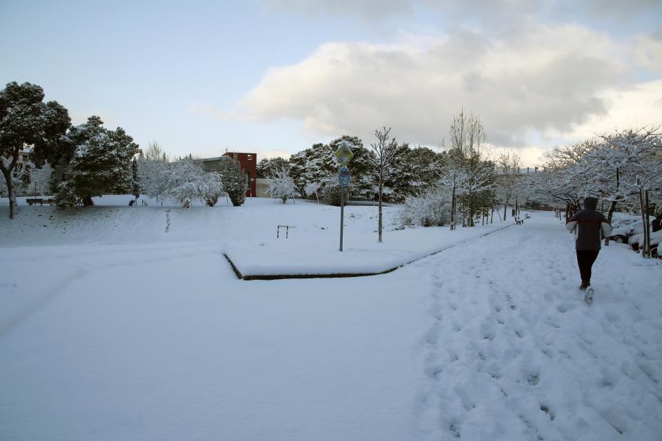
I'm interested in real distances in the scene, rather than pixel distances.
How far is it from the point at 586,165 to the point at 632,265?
8.78m

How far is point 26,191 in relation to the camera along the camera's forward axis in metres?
56.6

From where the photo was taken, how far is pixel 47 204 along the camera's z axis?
34.7 metres

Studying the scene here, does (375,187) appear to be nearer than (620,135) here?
No

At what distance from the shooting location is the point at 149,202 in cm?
4225

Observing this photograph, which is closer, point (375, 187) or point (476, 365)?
point (476, 365)

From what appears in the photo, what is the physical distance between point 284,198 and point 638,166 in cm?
3452

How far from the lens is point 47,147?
3108cm

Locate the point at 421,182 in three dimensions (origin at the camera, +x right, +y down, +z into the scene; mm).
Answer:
(11712, -4943, 44125)

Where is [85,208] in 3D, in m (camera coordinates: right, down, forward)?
(-22.98, -1.13, 32.03)

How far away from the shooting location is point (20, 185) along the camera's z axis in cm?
4675

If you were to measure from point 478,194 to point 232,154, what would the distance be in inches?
1892

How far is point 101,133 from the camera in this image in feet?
105

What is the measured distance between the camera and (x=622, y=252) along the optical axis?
12922 mm

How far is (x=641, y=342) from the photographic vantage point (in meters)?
4.32

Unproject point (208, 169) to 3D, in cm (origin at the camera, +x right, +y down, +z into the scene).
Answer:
(-1955, -809, 5456)

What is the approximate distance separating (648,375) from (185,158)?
38803mm

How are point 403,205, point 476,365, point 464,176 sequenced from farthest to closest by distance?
1. point 403,205
2. point 464,176
3. point 476,365

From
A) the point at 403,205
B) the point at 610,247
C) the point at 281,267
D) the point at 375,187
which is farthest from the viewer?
the point at 375,187

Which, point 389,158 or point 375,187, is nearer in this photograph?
point 389,158

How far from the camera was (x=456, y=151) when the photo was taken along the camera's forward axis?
24375mm

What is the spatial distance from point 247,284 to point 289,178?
122ft

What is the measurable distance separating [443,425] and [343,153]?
8206 mm
